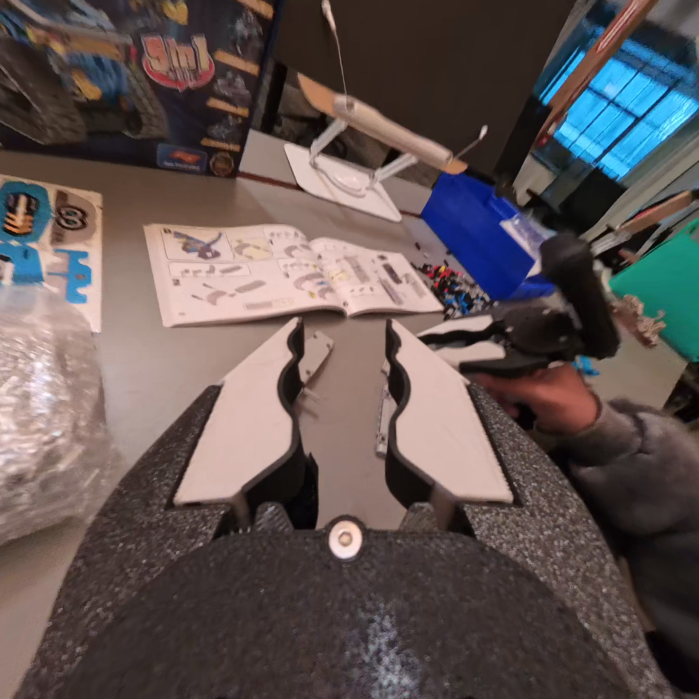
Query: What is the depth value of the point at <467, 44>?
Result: ~16.3 inches
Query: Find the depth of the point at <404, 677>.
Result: ~1.5 inches
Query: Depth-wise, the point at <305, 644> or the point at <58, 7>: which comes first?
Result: the point at <305, 644>
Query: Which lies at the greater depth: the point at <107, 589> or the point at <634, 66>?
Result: the point at <634, 66>
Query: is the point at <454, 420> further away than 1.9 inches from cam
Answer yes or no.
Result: yes
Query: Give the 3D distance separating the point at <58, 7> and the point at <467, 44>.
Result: ~18.3 inches
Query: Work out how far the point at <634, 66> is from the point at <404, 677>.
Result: ~273.5 inches
